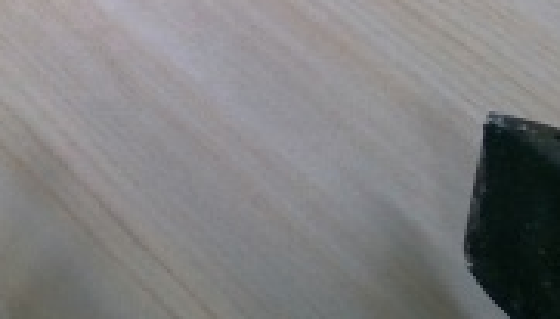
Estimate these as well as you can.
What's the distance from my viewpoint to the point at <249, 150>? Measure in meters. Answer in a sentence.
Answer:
Along the camera's viewing axis, the point at <249, 150> is 0.123m out.
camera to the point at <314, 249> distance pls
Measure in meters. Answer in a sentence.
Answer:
From the lens, the point at <314, 249> is about 0.119m away.
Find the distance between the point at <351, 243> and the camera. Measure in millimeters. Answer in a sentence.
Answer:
The range from the camera to the point at <351, 243> is 121mm.
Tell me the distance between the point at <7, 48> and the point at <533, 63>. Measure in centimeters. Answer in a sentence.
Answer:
The segment joining the point at <7, 48> and the point at <533, 63> has a length of 10.2cm.
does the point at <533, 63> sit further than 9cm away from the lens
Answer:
yes
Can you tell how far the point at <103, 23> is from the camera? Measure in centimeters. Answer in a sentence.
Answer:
In this image, the depth of the point at <103, 23> is roughly 12.8cm.
